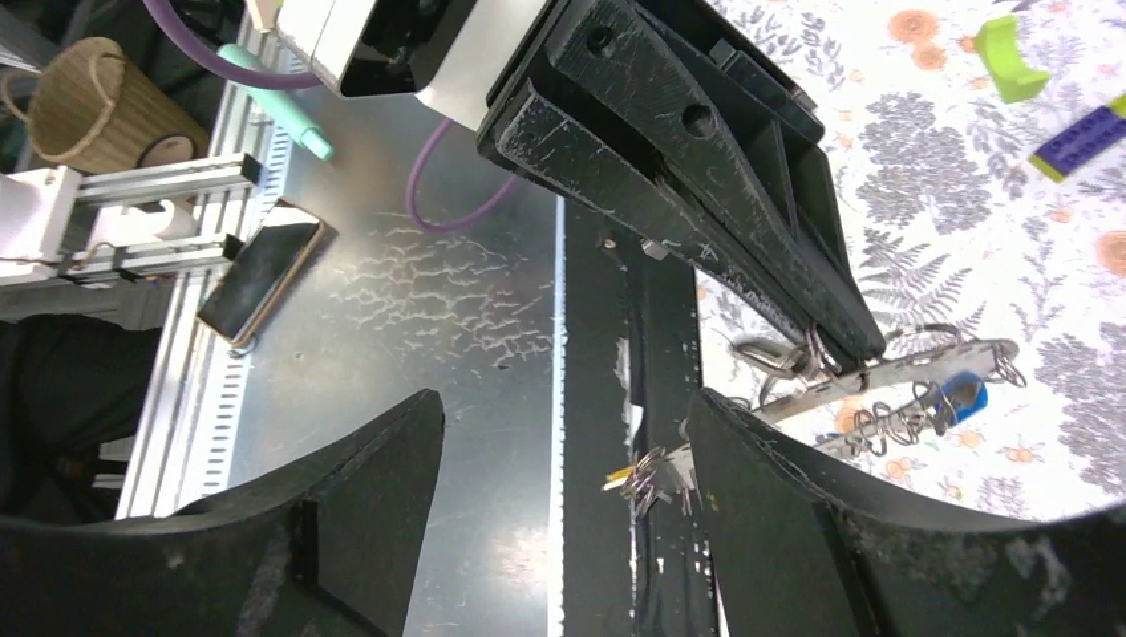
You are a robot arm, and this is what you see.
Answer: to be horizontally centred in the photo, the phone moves right.
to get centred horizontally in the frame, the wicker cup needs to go right.
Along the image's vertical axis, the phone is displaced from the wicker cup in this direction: down.
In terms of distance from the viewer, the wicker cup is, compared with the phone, farther.
